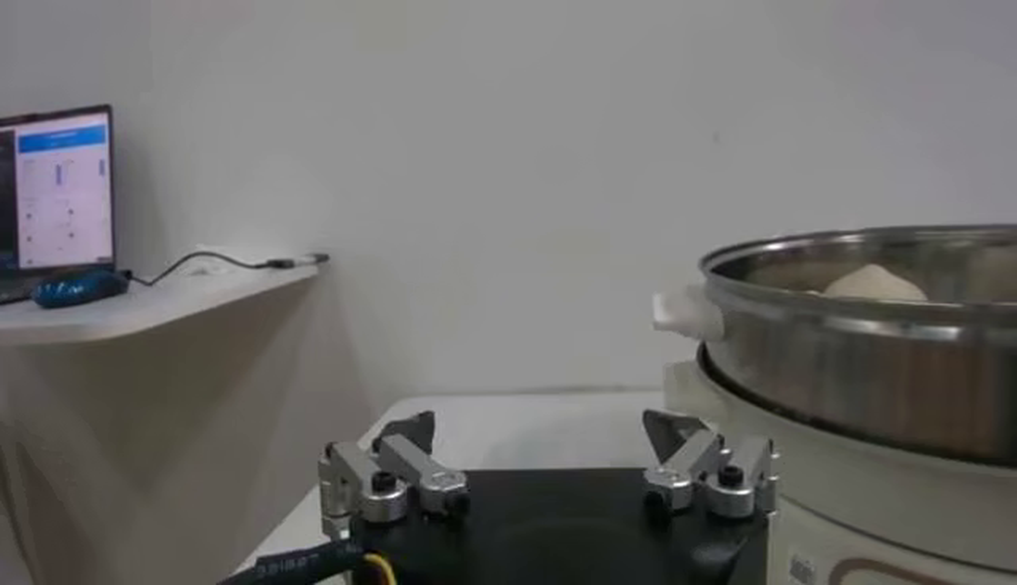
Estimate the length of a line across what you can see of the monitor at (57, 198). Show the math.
Actual size: about 22.6 cm
Opposite edges: (57, 113), (57, 267)
Size in the image = 267 - 113 = 154 px
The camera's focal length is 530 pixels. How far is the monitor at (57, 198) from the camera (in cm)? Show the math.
Distance = focal length * actual size / size in the image = 530 * 22.6 / 154 = 77.8 cm
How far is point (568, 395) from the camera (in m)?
0.73
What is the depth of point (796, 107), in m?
0.61
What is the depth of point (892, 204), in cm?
61.8
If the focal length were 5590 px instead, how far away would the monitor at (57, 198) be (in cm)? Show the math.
Distance = focal length * actual size / size in the image = 5590 * 22.6 / 154 = 820.4 cm
